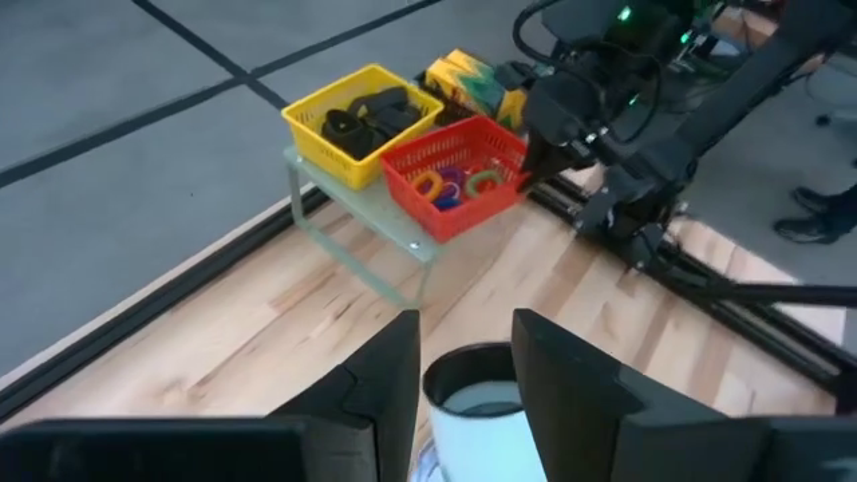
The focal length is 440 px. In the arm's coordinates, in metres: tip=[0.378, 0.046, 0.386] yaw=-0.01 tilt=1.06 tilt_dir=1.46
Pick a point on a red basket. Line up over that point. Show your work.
Red basket: pixel (474, 146)
Going straight down, the gripper lands: below the image
Gap right in the image: about 0.077 m
Gap up in the image: about 0.360 m
Image right, in the arm's axes = (cos(yaw), sin(yaw)) = (cos(-0.01), sin(-0.01)) = (1.000, -0.010)
Image up, in the arm's axes = (-sin(yaw), cos(yaw)) = (0.010, 1.000)
Move = gap right * image right + gap up * image up = 0.077 * (1.000, -0.010) + 0.360 * (0.010, 1.000) = (0.081, 0.359) m
Goal = tip + move = (0.378, 0.046) + (0.081, 0.359) = (0.459, 0.405) m
Distance to move = sqrt(0.081^2 + 0.359^2) = 0.368 m
Lined up to begin with (within 0.02 m)? 0.368 >= 0.02, so no
